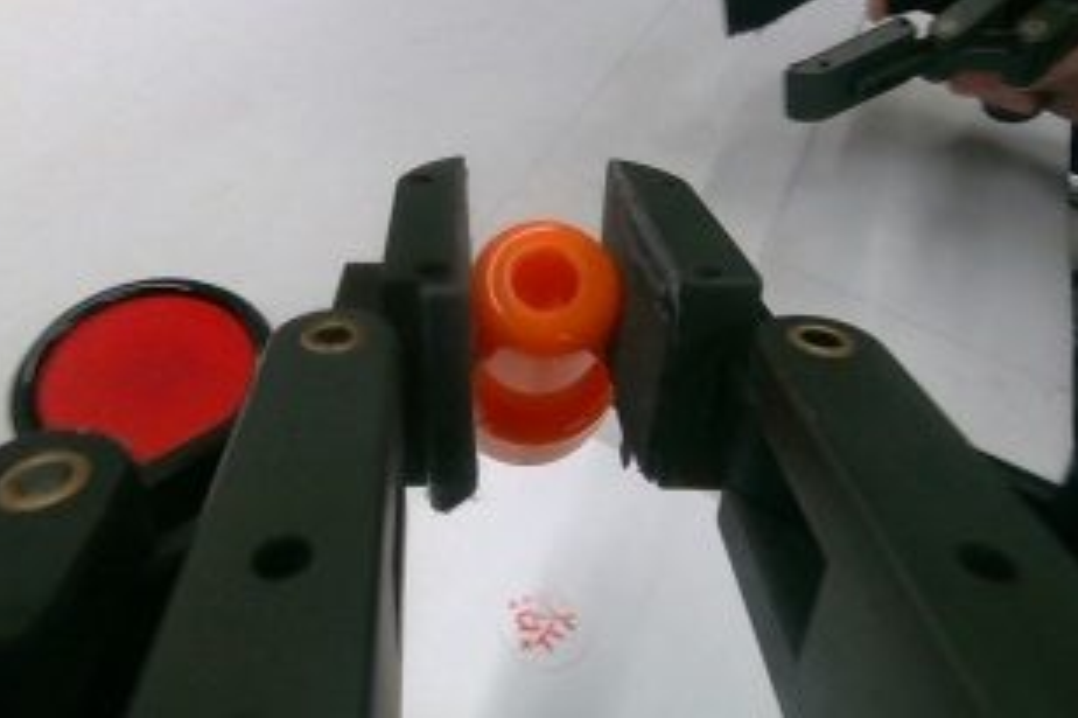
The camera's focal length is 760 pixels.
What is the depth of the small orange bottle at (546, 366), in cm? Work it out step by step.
Actual size ≈ 3.3 cm
Edge pixels: (546, 222), (546, 460)
Apparent size = 460 - 222 = 238 px
Distance from the camera = focal length · actual size / apparent size = 760 · 3.3 / 238 = 10.5 cm
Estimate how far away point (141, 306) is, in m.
0.218
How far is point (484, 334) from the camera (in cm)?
9.9
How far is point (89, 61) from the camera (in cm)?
31.4
